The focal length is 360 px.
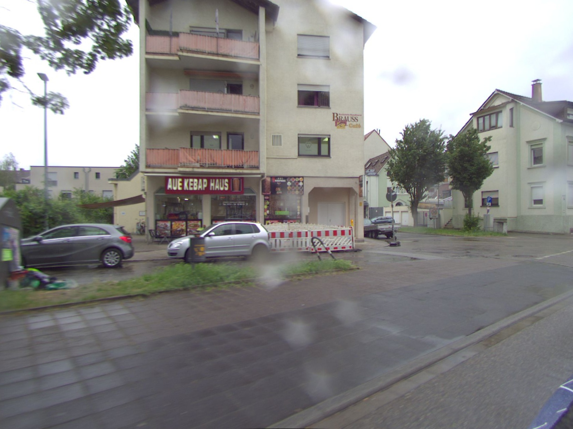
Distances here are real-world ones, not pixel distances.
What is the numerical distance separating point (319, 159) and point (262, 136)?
12.2ft

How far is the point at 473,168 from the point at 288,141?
16514 mm

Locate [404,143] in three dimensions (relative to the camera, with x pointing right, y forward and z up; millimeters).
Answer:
(13225, 40000, 7760)

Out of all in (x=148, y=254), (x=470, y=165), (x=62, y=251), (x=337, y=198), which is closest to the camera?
(x=62, y=251)

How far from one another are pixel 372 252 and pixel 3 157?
89.4 meters

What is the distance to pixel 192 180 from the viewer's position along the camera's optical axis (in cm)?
1932

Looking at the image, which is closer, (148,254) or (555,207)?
(148,254)

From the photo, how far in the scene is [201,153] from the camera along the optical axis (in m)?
17.9

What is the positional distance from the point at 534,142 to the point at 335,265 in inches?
1196

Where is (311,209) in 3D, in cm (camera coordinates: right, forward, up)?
(155, 2202, 31)

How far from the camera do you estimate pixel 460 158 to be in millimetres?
28467

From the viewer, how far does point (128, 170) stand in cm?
2953

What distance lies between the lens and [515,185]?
3151 centimetres

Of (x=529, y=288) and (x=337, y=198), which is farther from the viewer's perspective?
(x=529, y=288)

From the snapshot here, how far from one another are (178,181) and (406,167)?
2510 centimetres

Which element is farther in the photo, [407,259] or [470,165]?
[470,165]

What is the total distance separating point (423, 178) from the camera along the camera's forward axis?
3783 cm

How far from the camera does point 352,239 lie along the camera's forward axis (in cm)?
2041

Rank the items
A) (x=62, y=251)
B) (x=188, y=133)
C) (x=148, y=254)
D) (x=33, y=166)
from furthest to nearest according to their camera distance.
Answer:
(x=33, y=166) > (x=188, y=133) > (x=148, y=254) > (x=62, y=251)

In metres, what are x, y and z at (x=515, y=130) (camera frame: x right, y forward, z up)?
(20.39, 31.58, 7.22)

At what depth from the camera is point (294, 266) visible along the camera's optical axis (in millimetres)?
8531

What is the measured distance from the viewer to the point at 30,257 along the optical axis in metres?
10.7

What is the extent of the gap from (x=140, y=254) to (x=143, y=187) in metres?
6.49
